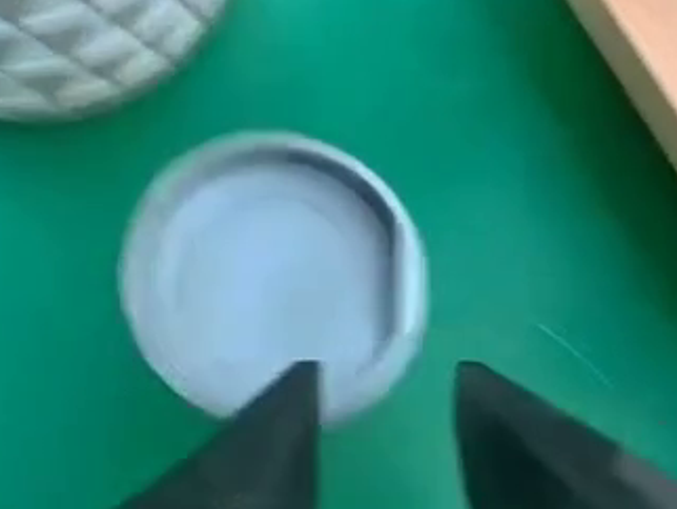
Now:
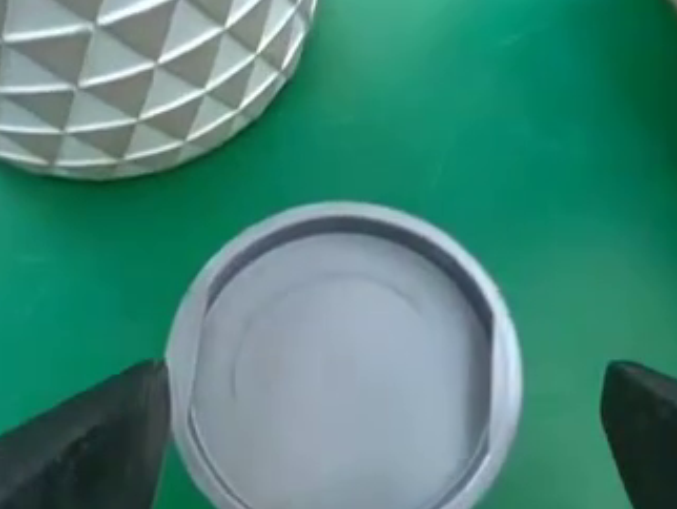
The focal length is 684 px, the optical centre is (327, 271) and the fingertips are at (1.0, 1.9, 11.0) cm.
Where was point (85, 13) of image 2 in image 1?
out of view
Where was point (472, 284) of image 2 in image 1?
[378, 200]
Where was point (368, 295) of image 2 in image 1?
[292, 214]
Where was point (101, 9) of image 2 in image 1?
out of view
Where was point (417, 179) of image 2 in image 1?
[329, 112]
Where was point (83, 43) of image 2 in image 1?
out of view
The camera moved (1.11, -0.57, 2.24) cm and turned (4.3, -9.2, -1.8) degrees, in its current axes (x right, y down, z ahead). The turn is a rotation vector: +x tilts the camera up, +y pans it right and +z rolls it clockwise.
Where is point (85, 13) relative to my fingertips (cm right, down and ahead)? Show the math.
Same point in image 1: out of view, so can't triangulate
Depth by eye ≈ 12.9 cm
Right of the camera = (x − centre x) × depth ÷ focal length = (85 − 327) × 12.9 ÷ 684 = -4.6 cm
Down from the camera = (y − centre y) × depth ÷ focal length = (13 − 271) × 12.9 ÷ 684 = -4.9 cm
From the fingertips = (right, down, depth) − fingertips = (-4.6, -4.9, 12.9) − (1.0, 1.9, 11.0) = (-5.6, -6.8, 1.9) cm
Would the fingertips close on that exact spot? no
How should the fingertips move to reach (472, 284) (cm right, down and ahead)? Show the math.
Same point in image 1: (378, 200)
Lens distortion: small
With the camera's turn undone = (378, 200) rotated by (-4.3, 9.2, 1.8) degrees = (492, 254)
Disparity in y = 254 − 284 = -30 px
Pixels from centre = 254 − 271 = -17 px
Depth = (focal length × move down − pixels from centre × move ahead) ÷ disparity = (684 × (-0.57) − (-17) × 2.24) ÷ (-30) = (-389.88 − (-38.08)) ÷ (-30) = -351.8 ÷ (-30) = 11.7 cm
Right of the camera = (x − centre x) × depth ÷ focal length = (472 − 327) × 11.7 ÷ 684 = 2.5 cm
Down from the camera = (y − centre y) × depth ÷ focal length = (284 − 271) × 11.7 ÷ 684 = 0.2 cm
From the fingertips = (right, down, depth) − fingertips = (2.5, 0.2, 11.7) − (1.0, 1.9, 11.0) = (1.5, -1.7, 0.7) cm
Would the fingertips close on that exact spot? maybe
